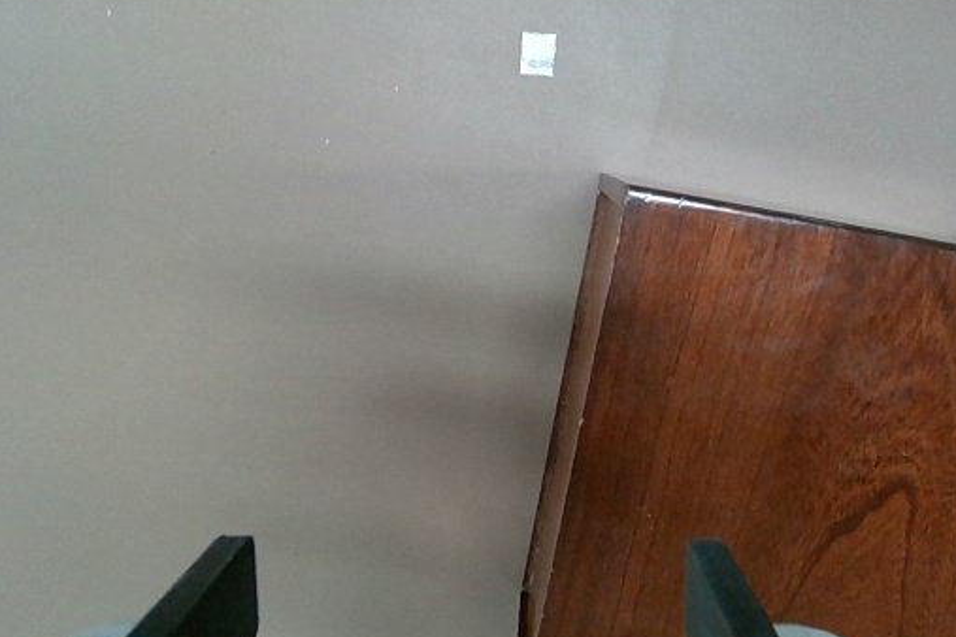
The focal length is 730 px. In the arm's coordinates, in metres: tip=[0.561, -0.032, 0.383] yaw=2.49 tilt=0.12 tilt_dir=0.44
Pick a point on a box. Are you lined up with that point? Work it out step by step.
Box: pixel (851, 462)
Spot straight below the gripper: (532, 263)
Error right in the image ≈ 0.157 m
Error up in the image ≈ -0.061 m
Image right, in the arm's axes = (cos(yaw), sin(yaw)) = (cos(2.49), sin(2.49)) = (-0.795, 0.606)
Image up, in the arm's axes = (-sin(yaw), cos(yaw)) = (-0.606, -0.795)
Move = error right × image right + error up × image up = 0.157 × (-0.795, 0.606) + (-0.061) × (-0.606, -0.795) = (-0.088, 0.144) m
New position = tip + move = (0.561, -0.032) + (-0.088, 0.144) = (0.473, 0.112) m
Length of the move = √((-0.088)² + 0.144²) = 0.169 m
Lined up (within 0.02 m)? 0.169 ≥ 0.02, so no
